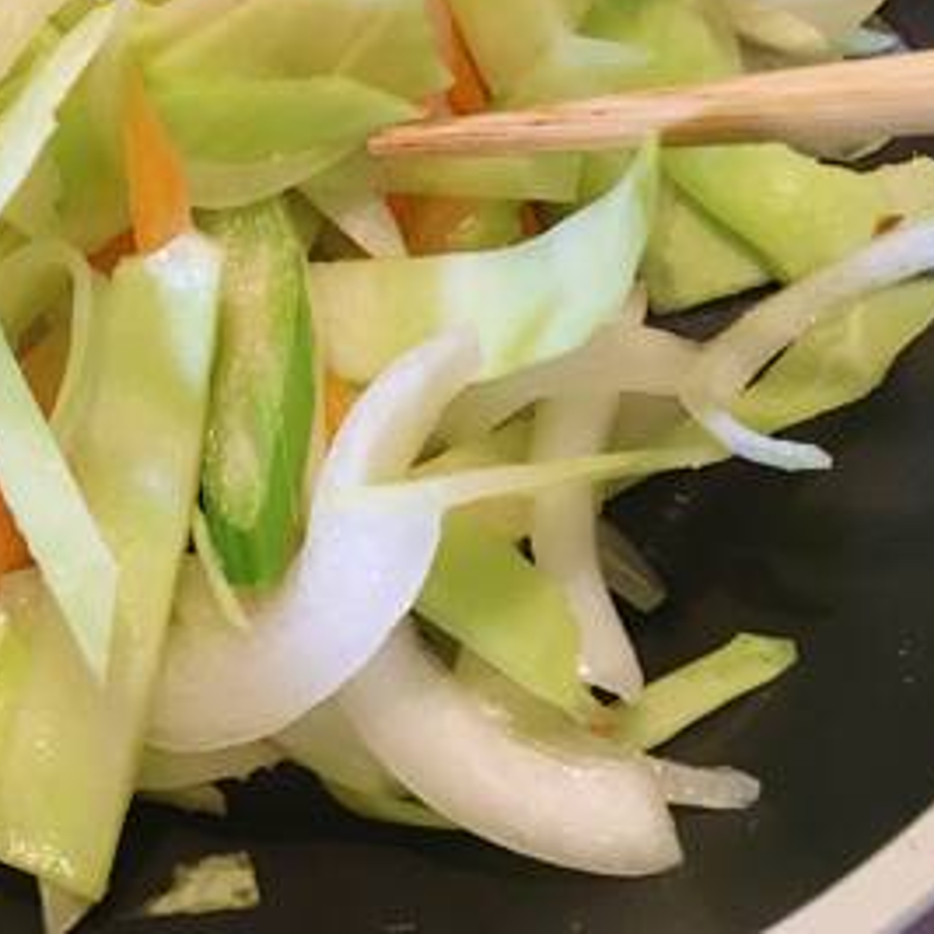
The sliced cabbage at [145, 550] width?

approximately 1.6 cm

the depth at the sliced cabbage at [145, 550]?

approximately 36.8 cm

So how long's the sliced cabbage at [145, 550]?

approximately 7.9 cm

